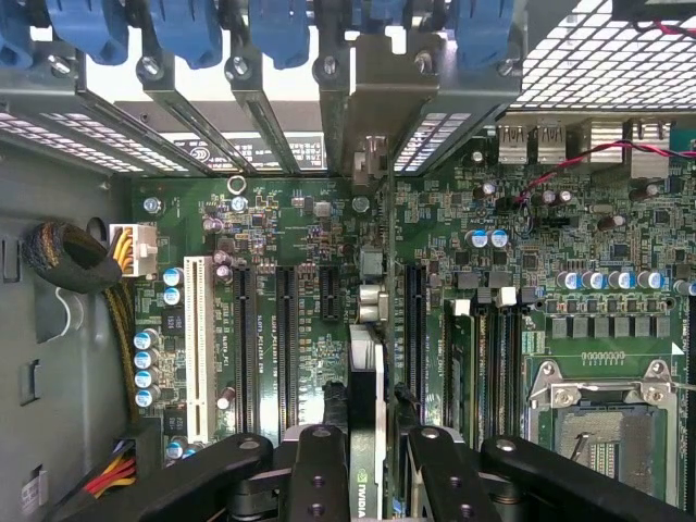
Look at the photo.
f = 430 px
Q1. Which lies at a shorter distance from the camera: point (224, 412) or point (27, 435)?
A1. Point (27, 435).

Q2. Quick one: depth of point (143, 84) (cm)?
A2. Approx. 9.9 cm.

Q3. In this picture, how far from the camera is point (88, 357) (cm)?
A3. Approx. 18.1 cm.

